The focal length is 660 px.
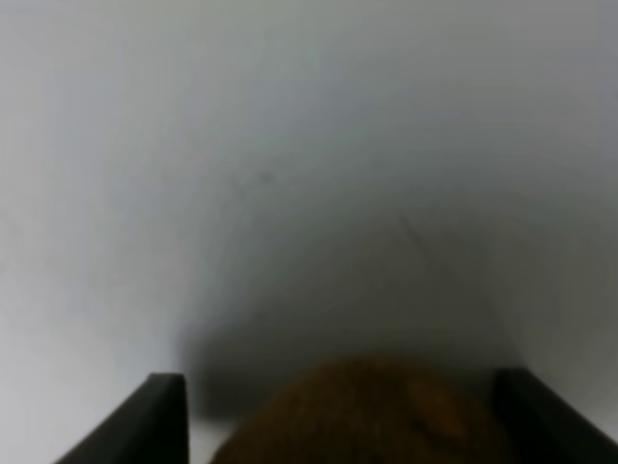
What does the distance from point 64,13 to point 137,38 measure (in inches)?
0.47

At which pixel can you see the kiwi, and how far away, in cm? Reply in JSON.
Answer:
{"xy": [364, 432], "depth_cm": 10.0}

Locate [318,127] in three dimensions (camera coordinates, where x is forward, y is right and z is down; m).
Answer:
(0.117, 0.002, -0.018)

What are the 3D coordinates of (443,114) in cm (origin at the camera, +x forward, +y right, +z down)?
(11.5, 2.4, -2.1)

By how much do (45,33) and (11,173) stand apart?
2.6 cm

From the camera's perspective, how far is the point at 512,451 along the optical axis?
0.358 ft

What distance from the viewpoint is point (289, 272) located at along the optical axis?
125 millimetres

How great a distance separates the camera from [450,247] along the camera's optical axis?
0.122 metres

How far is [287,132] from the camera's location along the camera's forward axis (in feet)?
0.384

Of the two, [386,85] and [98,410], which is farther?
[98,410]

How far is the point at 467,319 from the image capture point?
0.415ft

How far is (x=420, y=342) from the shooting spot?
12.8 cm

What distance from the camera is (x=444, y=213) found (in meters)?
0.120

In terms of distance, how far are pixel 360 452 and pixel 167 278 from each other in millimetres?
51

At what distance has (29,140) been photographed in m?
0.118

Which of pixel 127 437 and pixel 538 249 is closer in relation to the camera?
pixel 127 437
